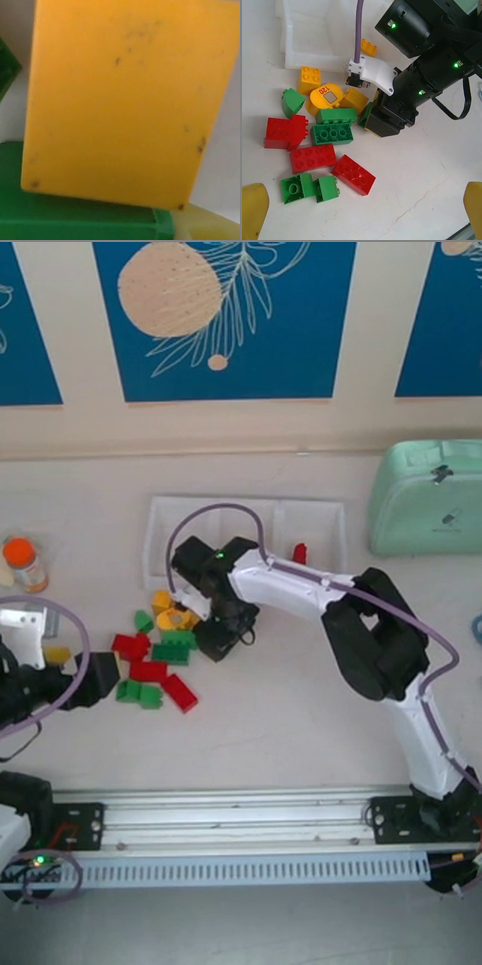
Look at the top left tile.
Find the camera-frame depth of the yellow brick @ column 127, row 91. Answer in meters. 0.051 meters
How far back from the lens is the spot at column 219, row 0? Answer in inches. 1.8 inches
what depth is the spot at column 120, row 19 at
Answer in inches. 1.8 inches
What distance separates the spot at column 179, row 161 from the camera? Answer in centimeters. 5.8 centimeters
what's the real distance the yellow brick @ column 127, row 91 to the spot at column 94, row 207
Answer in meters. 0.024 meters
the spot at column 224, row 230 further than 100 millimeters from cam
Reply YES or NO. NO
